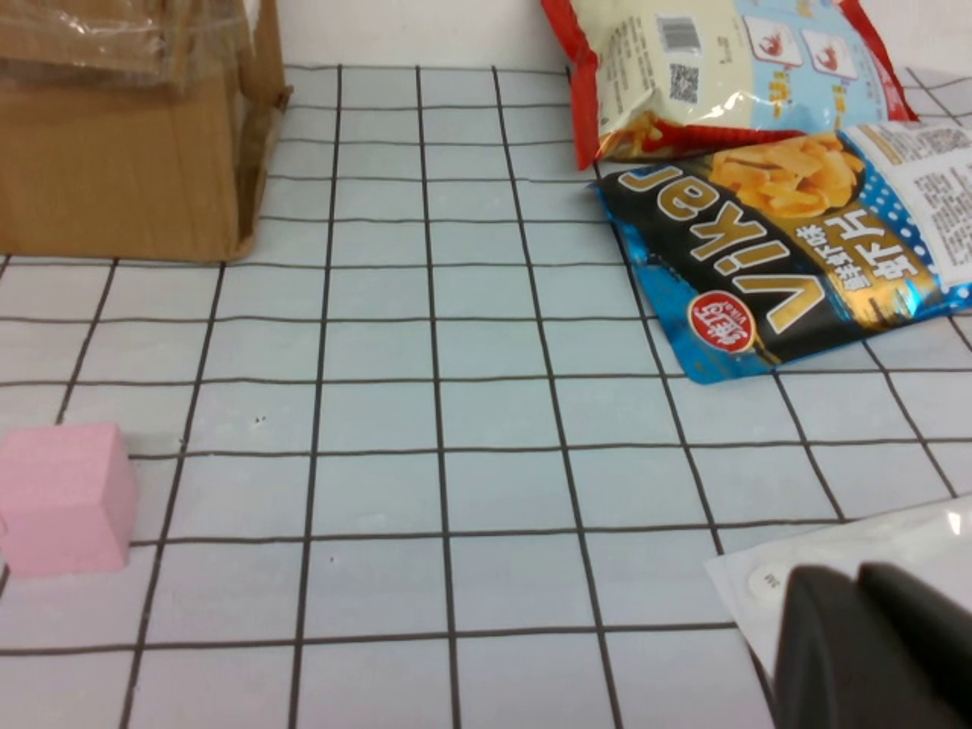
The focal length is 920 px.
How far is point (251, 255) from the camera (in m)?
0.44
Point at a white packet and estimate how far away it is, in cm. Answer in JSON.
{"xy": [927, 539], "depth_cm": 35.9}
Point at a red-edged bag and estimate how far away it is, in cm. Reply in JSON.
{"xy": [679, 76], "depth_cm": 48.5}
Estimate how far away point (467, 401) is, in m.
0.39
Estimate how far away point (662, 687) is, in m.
0.30
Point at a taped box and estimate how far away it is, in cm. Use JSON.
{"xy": [143, 107], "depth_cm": 36.9}
